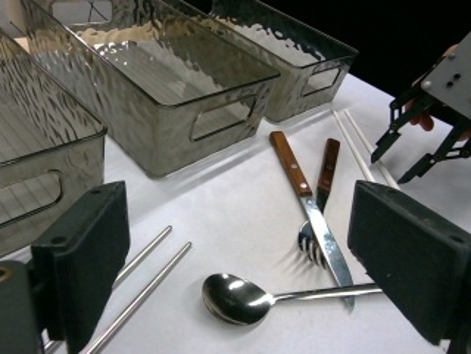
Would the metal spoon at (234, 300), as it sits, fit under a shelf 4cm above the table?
Yes.
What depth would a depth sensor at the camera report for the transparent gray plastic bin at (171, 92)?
Approx. 39.5cm.
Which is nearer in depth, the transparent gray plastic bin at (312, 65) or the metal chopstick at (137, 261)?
The metal chopstick.
